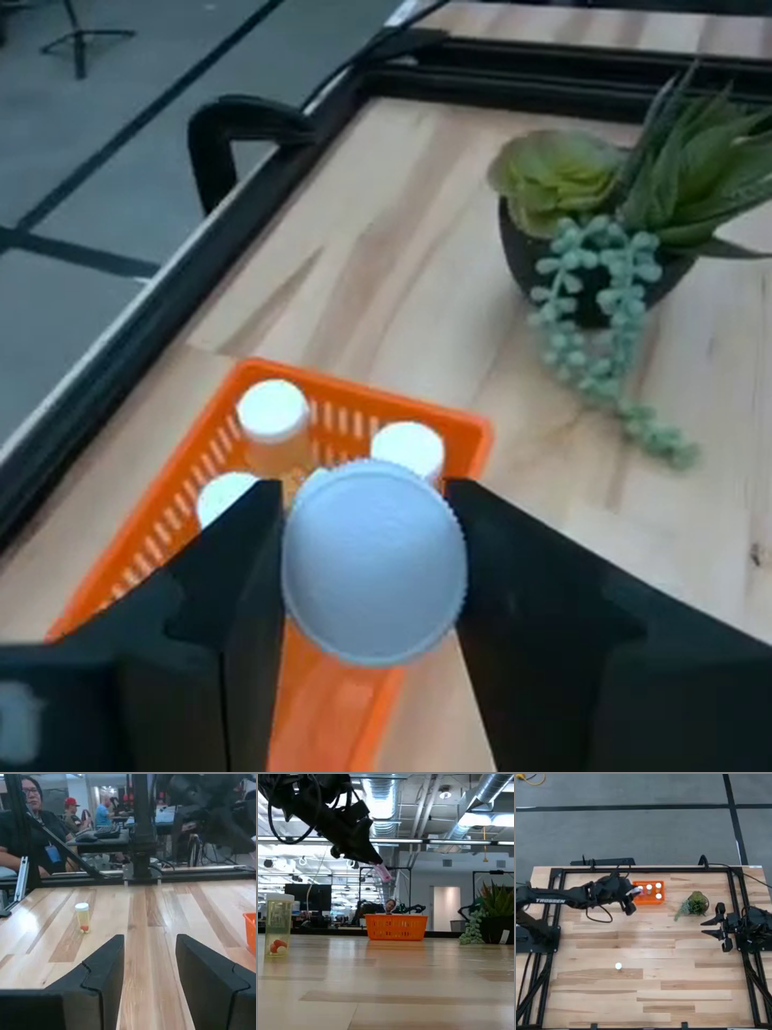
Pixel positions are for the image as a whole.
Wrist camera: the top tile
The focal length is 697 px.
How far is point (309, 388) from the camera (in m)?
0.29
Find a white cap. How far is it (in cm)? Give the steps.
Position in the image: (368, 563)
Edges: (373, 459), (373, 667)
Size in the image = 667 - 459 = 208 px
Physical size ~ 2.7 cm
Distance = focal length * physical size / size in the image = 697 * 2.7 / 208 = 9.0 cm
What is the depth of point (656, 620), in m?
0.06
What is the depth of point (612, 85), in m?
0.49
